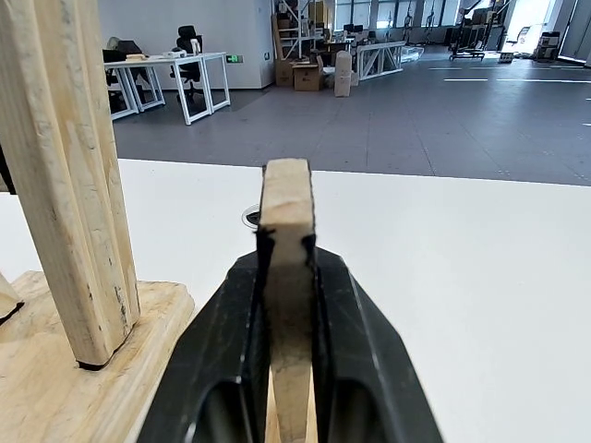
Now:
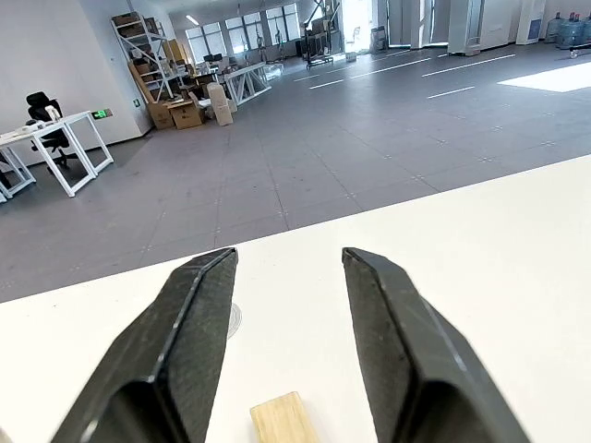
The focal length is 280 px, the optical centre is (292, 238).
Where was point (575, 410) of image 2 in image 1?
out of view
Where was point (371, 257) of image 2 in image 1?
on the gripper
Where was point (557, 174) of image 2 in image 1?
out of view
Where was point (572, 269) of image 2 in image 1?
out of view
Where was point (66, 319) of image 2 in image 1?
[158, 181]
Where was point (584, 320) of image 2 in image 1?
out of view
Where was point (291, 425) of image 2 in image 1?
hidden
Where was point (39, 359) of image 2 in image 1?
[129, 199]
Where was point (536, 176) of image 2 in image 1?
out of view
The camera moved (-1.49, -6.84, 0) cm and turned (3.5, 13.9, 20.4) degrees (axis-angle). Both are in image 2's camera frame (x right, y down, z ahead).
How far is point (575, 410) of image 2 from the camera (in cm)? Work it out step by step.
In image 1: out of view, so can't triangulate
Estimated depth ≈ 17.0 cm
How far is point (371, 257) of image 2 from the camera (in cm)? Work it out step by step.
In image 1: it moves with the camera, so can't triangulate
Estimated depth ≈ 8.1 cm
